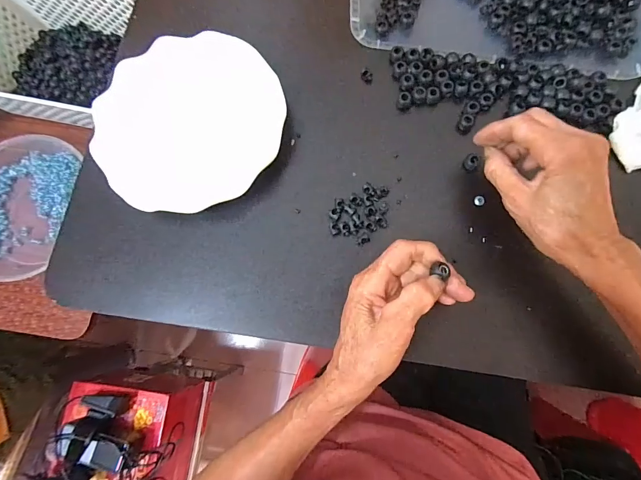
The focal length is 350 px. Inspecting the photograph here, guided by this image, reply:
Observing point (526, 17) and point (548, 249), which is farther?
point (526, 17)

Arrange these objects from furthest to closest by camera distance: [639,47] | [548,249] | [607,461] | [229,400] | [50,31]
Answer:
[229,400]
[50,31]
[607,461]
[639,47]
[548,249]

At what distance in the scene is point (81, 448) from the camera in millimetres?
682

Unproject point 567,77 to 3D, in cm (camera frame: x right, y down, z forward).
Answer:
(24.3, -16.0, 31.5)

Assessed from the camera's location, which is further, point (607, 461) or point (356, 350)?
point (607, 461)

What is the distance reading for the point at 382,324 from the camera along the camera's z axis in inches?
9.68

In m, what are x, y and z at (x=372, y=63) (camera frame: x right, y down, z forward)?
(0.055, -0.185, 0.355)

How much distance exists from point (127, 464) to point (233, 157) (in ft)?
2.119

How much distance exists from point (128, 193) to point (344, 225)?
0.652 ft

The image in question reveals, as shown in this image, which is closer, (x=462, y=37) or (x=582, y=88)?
(x=582, y=88)

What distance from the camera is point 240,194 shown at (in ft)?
1.096

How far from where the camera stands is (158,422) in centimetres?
72.4

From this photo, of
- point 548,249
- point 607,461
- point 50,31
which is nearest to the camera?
point 548,249

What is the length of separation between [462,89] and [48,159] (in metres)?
0.657

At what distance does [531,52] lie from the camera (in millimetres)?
323

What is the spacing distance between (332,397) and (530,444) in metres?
0.543

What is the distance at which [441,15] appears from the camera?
0.356 meters

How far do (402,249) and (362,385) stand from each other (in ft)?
0.335

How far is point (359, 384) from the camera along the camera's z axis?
0.257 m

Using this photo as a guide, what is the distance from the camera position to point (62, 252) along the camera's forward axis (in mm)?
363

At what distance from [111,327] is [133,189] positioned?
993 millimetres

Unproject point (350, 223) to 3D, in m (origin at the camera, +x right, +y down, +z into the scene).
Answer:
(0.030, -0.016, 0.326)

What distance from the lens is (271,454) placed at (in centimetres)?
29.8
